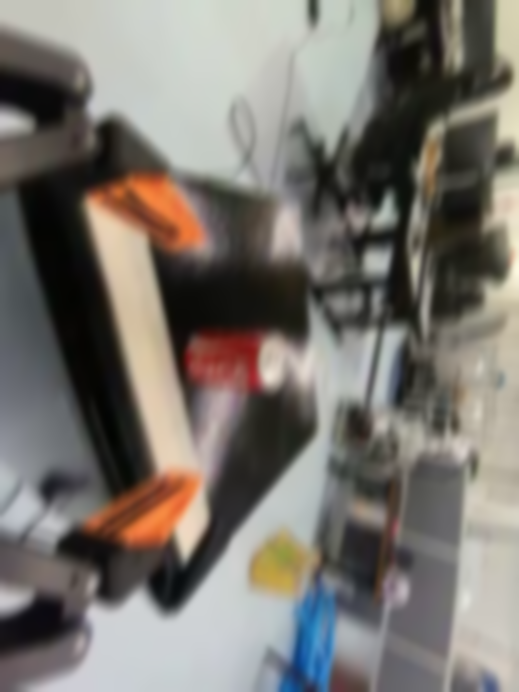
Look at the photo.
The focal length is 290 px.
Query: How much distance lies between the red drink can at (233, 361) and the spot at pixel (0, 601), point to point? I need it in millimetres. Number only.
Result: 1183
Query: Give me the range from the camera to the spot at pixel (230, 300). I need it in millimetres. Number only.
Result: 393
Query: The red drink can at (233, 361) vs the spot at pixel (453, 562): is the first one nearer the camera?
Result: yes
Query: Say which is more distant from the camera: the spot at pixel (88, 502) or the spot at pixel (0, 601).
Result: spot at pixel (0, 601)
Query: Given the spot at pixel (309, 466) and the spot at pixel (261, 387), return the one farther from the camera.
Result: spot at pixel (309, 466)
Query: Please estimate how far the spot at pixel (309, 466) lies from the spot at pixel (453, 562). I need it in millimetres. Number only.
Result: 1638
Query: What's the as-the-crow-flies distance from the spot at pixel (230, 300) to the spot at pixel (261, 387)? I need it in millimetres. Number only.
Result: 158
